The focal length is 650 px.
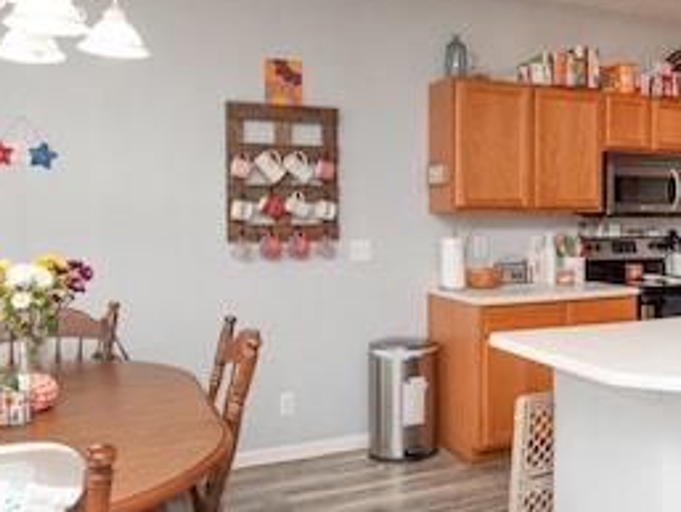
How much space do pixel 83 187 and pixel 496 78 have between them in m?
2.40

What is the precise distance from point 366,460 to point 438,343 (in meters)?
0.74

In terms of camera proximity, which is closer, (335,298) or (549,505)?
(549,505)

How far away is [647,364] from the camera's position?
5.75 feet

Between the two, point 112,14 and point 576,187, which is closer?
point 112,14

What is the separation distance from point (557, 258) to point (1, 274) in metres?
3.06

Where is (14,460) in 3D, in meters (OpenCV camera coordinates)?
(-0.52, 0.33, 1.18)

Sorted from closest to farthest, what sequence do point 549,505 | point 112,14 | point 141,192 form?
point 112,14 → point 549,505 → point 141,192

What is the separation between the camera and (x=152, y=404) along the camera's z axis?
2.03 meters

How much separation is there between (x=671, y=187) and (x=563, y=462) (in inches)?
99.2

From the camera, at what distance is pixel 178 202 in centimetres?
346

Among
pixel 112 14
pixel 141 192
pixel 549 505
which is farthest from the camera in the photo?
pixel 141 192

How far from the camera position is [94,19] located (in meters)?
3.40

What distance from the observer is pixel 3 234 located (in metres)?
3.26

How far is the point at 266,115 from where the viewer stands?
3508 mm

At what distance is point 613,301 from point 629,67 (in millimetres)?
1498

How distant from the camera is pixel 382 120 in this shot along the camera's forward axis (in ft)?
12.2

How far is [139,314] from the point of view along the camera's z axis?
3425mm

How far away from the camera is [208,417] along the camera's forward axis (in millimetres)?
1892

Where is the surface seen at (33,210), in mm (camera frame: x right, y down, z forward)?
(-1392, -229, 3276)

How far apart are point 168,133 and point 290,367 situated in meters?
1.38

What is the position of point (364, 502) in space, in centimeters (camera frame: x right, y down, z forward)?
(14, 112, 311)

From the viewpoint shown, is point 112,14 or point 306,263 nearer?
point 112,14
